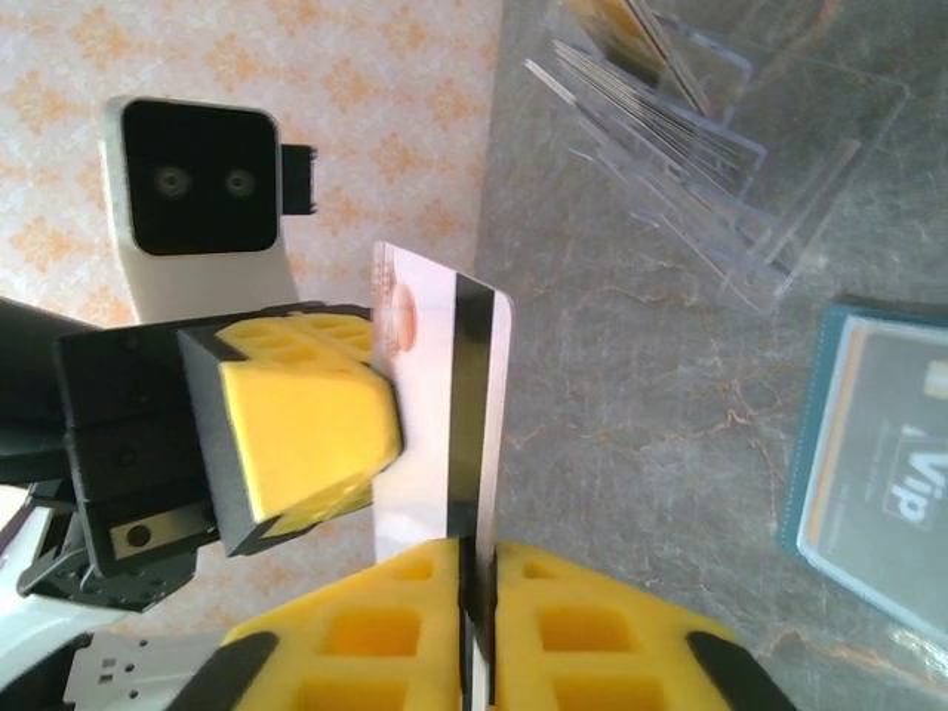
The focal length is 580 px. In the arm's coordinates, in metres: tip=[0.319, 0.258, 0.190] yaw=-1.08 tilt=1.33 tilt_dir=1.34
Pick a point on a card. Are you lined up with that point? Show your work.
Card: pixel (446, 385)
Spot straight below the gripper: right of the image
Offset right in the image ≈ 0.005 m (as if seen from straight overhead; perspective puts the point's pixel left of the landing spot)
Offset up in the image ≈ 0.028 m
Image right, in the arm's axes = (cos(yaw), sin(yaw)) = (cos(-1.08), sin(-1.08)) = (0.471, -0.882)
Image up, in the arm's axes = (-sin(yaw), cos(yaw)) = (0.882, 0.471)
Move = offset right × image right + offset up × image up = 0.005 × (0.471, -0.882) + 0.028 × (0.882, 0.471) = (0.027, 0.009) m
Goal = tip + move = (0.319, 0.258) + (0.027, 0.009) = (0.346, 0.267) m
Length of the move = √(0.027² + 0.009²) = 0.028 m
Lined up (within 0.02 m)? 0.028 ≥ 0.02, so no
